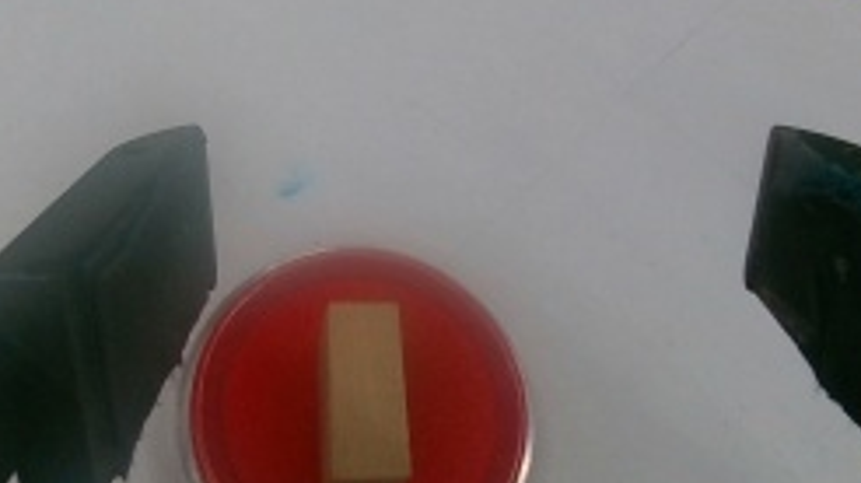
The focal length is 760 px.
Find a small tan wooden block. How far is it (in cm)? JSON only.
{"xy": [365, 386], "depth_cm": 14.8}
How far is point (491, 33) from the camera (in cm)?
27.3
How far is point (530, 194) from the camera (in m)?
0.233
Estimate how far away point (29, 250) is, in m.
0.068
